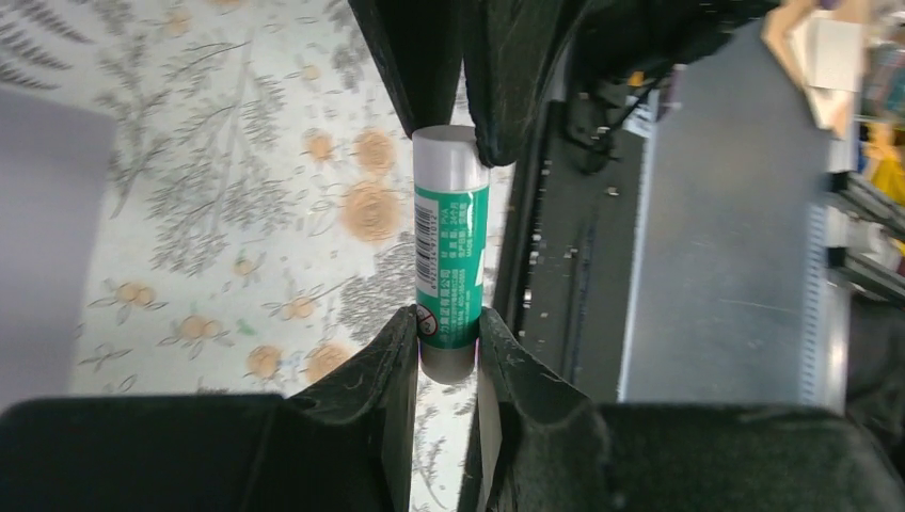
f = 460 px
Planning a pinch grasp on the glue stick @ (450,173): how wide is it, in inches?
around 0.7 in
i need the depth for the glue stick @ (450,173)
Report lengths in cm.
around 10.9 cm
